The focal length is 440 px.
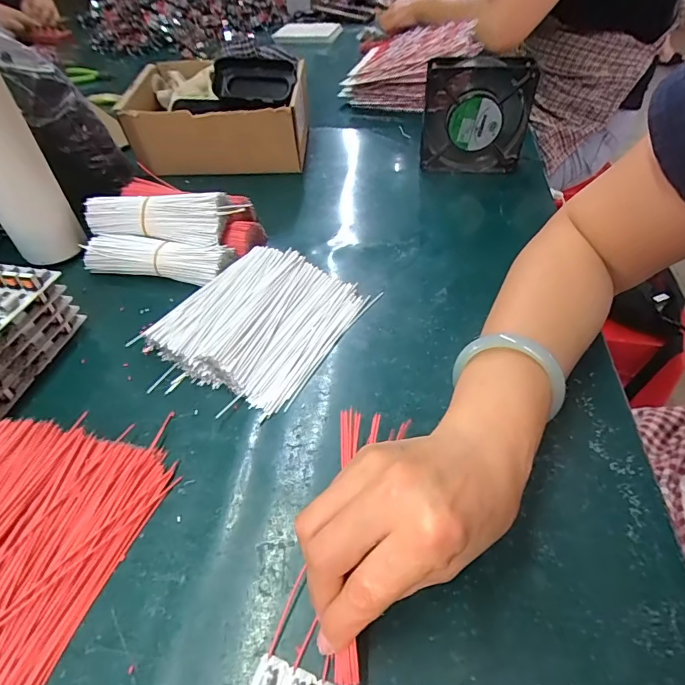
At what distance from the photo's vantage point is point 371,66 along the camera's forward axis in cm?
68.3

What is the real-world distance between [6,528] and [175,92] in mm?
549

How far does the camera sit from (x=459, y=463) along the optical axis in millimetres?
217

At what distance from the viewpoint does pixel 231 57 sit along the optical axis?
1.840 ft

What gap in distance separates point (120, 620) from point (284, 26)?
1.32 m

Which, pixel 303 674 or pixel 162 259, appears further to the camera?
pixel 162 259

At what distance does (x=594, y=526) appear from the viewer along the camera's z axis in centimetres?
25.8

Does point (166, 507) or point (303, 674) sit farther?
point (166, 507)

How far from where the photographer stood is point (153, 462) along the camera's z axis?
0.29 meters

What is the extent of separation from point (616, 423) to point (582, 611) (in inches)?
5.10

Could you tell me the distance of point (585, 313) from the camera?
0.30m

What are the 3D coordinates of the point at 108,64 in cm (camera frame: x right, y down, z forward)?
(-54.2, -64.5, 101.9)

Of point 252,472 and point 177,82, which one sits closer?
point 252,472

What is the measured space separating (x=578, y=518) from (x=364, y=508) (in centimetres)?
14.7

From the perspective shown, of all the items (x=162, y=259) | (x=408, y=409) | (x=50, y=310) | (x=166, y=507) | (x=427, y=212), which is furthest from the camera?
(x=427, y=212)

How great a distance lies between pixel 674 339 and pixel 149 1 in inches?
48.12

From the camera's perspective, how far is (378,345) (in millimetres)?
367

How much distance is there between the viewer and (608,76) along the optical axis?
0.89 meters

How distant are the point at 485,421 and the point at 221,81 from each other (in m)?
0.56

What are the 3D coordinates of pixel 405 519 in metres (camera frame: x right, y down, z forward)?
(0.027, 0.076, 0.189)

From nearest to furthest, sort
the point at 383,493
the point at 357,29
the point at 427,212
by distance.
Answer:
the point at 383,493 → the point at 427,212 → the point at 357,29

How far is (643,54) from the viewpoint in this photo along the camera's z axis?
882 mm

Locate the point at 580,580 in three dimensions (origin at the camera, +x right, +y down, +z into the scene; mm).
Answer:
(129, 129, 238)
